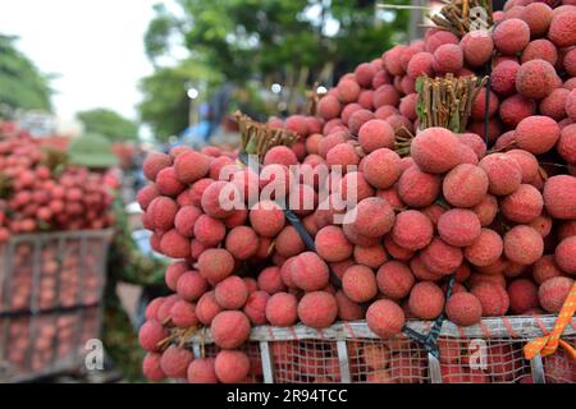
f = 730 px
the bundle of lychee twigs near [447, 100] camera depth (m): 0.49
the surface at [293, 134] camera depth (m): 0.61
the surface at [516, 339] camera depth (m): 0.47
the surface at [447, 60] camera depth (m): 0.53
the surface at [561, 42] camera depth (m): 0.52
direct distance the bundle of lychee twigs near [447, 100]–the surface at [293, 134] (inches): 6
